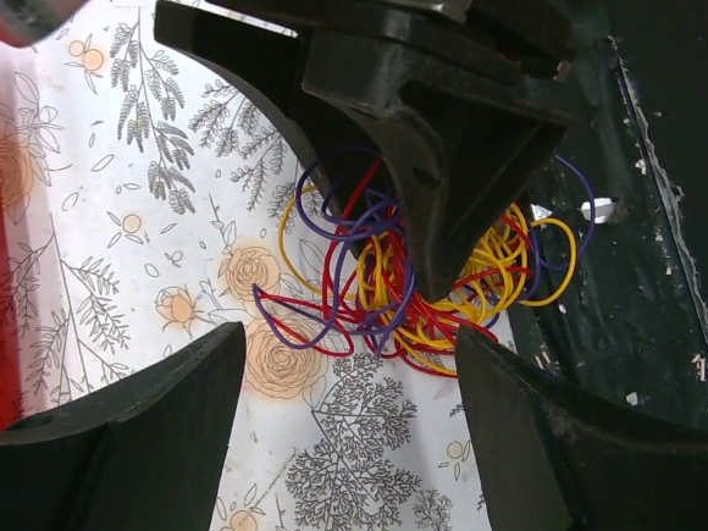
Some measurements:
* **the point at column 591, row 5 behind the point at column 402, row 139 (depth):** 13.3cm.
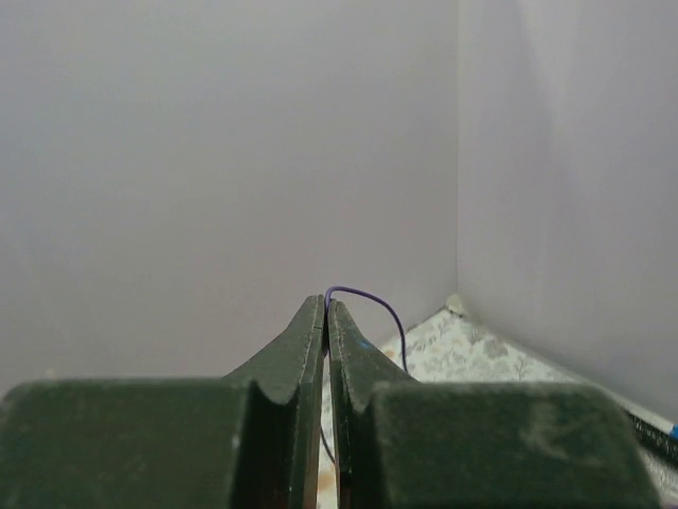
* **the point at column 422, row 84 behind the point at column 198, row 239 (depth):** 16.2cm.
